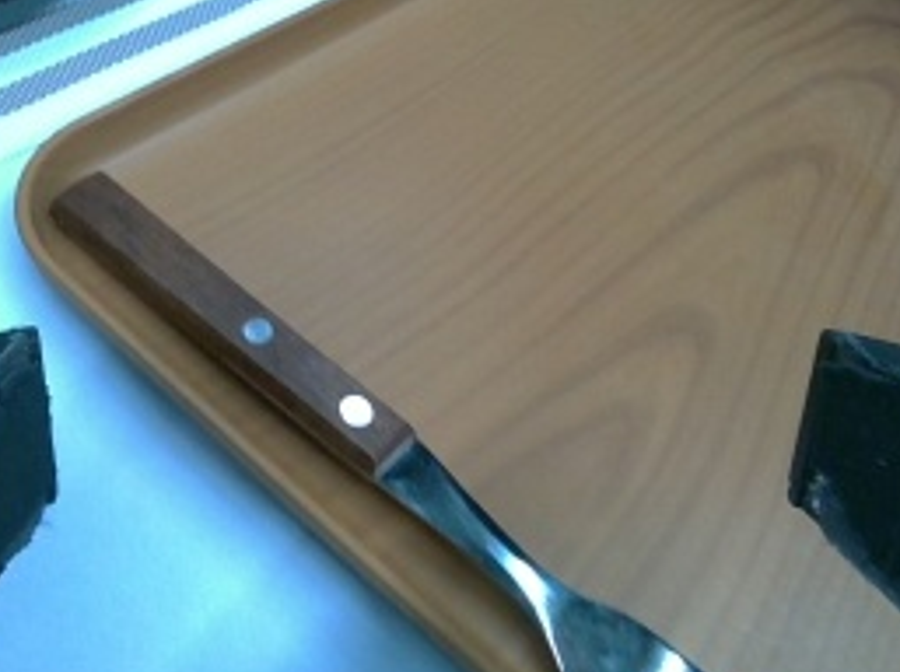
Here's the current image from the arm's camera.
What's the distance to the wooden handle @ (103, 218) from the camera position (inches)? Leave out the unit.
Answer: 6.9
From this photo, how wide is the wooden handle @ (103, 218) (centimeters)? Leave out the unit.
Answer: 1.4
